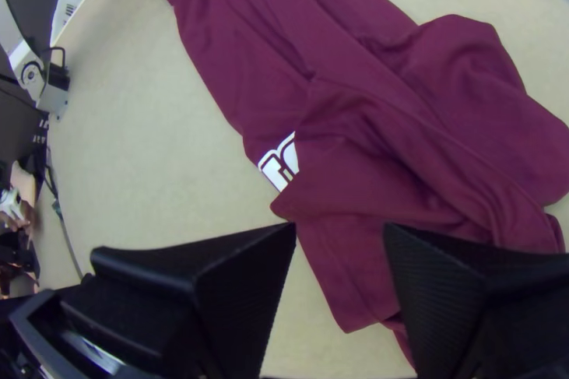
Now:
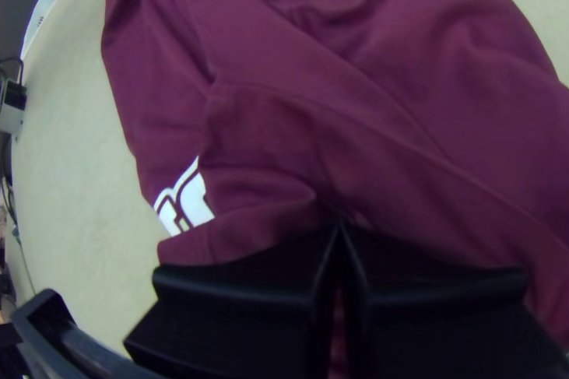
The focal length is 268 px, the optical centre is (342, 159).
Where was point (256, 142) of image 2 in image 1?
[345, 120]
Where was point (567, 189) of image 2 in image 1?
[526, 156]
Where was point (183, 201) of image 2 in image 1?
[285, 157]
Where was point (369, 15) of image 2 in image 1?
[409, 46]
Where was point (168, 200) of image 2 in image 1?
[273, 157]
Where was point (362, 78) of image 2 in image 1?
[407, 87]
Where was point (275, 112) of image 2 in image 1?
[358, 103]
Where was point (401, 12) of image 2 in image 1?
[429, 47]
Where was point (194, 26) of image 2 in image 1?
[288, 38]
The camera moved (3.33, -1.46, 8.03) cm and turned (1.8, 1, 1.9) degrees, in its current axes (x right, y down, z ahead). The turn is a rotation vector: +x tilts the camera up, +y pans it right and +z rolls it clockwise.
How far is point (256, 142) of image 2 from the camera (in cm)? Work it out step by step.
Same point in image 1: (345, 120)
Lens distortion: small
Without the rotation = (345, 120) rotated by (-1.8, -1, -1.9) degrees = (339, 129)
Shift in x = 339 - 256 = 83 px
Pixels from centre = 339 - 342 = -3 px
Depth = (focal length * move right - pixels from centre * move ahead) / shift = (268 * 3.33 - (-3) * 8.03) / 83 = (892.44 - (-24.09)) / 83 = 916.53 / 83 = 11.0 cm
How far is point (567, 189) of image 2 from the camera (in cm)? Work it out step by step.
Same point in image 1: (526, 156)
Lens distortion: too large to triangulate
Estimated depth: about 8.7 cm
